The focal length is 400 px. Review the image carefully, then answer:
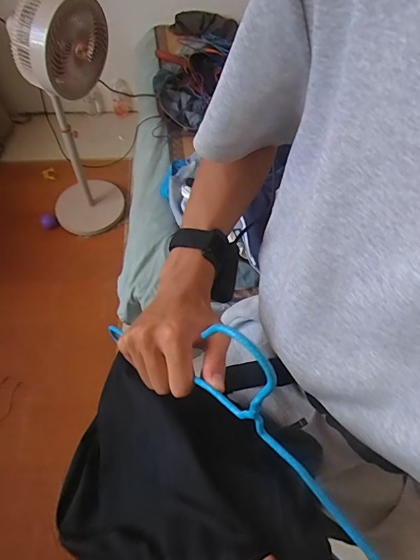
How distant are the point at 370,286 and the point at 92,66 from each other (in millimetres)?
1248

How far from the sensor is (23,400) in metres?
1.40

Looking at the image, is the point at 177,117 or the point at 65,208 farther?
the point at 65,208

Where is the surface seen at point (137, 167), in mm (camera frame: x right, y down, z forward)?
(-249, -389, 1324)

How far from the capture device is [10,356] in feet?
4.87

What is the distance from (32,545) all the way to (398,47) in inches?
58.16

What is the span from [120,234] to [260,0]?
1.58 m

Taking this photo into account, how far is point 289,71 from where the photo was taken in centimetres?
30.6

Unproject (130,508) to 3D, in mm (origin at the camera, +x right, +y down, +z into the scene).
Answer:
(-76, 216, 385)

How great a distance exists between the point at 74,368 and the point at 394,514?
51.65 inches

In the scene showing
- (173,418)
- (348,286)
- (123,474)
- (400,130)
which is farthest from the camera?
(123,474)

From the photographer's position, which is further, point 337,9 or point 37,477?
point 37,477

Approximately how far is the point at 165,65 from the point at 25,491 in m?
1.65

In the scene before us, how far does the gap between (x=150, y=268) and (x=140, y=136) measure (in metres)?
0.57

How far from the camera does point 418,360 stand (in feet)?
0.94

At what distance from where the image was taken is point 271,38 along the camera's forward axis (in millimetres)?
288

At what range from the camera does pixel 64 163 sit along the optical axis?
6.296 feet

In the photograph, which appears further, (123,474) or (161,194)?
(161,194)

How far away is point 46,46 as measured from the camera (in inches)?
39.11

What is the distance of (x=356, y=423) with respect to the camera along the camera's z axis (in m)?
0.35

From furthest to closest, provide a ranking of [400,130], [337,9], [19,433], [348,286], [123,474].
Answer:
[19,433] → [123,474] → [348,286] → [337,9] → [400,130]

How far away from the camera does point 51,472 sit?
4.298 feet

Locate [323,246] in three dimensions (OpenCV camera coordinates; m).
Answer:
(0.085, -0.026, 0.301)
